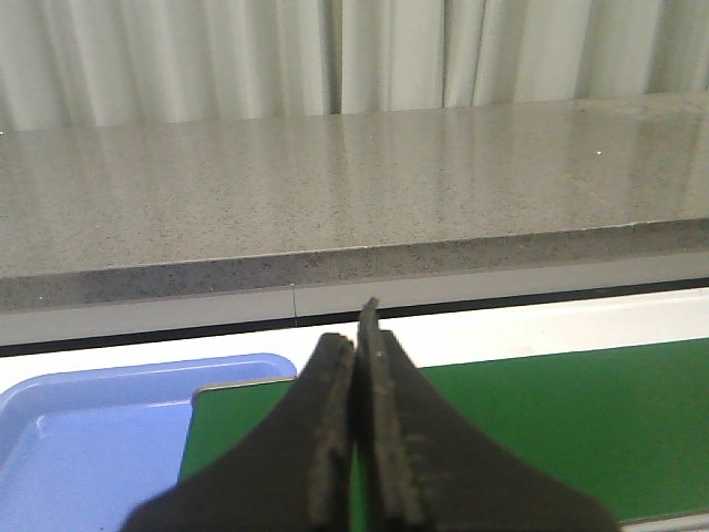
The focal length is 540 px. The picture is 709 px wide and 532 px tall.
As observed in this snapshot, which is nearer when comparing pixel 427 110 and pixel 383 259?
pixel 383 259

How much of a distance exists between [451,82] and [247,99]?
42.2cm

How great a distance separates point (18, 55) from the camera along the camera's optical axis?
1028mm

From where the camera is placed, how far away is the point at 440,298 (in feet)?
2.03

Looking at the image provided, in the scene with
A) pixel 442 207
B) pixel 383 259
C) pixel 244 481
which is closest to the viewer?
pixel 244 481

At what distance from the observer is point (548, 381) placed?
410 mm

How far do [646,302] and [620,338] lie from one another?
3.39 inches

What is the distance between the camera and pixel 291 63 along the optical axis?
1.10m

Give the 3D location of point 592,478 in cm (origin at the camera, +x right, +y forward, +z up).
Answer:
(14.4, 33.4, -14.4)

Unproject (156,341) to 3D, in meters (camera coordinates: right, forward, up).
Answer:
(-0.220, 0.605, -0.111)

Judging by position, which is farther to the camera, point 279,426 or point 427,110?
point 427,110

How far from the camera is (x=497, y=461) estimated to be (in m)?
0.07

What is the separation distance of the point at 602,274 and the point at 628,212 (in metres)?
0.08

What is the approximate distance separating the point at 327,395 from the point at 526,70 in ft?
3.88

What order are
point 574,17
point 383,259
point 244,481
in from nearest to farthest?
point 244,481 < point 383,259 < point 574,17

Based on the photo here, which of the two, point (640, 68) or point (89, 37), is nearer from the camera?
point (89, 37)

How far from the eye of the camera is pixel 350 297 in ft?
1.97

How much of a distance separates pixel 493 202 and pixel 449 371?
0.966 ft

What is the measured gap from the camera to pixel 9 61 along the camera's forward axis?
3.365ft

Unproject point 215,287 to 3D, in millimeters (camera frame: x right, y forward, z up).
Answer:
(-148, 576, -49)

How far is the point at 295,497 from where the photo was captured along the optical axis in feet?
0.20

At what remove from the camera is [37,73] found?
1.05 metres

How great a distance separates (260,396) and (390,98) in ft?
2.77
